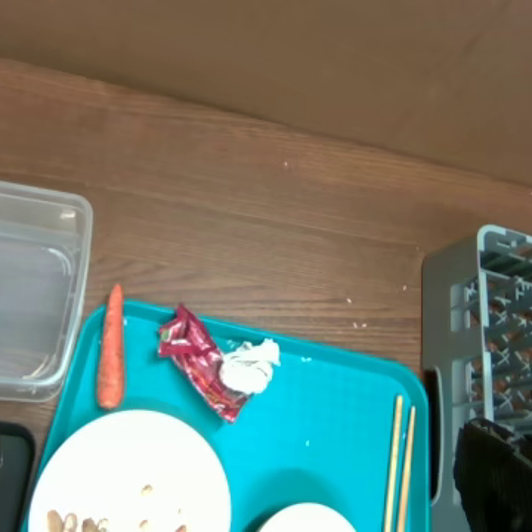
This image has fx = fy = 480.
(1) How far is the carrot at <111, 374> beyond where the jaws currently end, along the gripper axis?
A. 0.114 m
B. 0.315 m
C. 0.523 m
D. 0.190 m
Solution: B
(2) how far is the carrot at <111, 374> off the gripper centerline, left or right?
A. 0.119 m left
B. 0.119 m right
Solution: A
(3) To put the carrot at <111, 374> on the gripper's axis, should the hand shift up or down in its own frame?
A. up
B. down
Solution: B
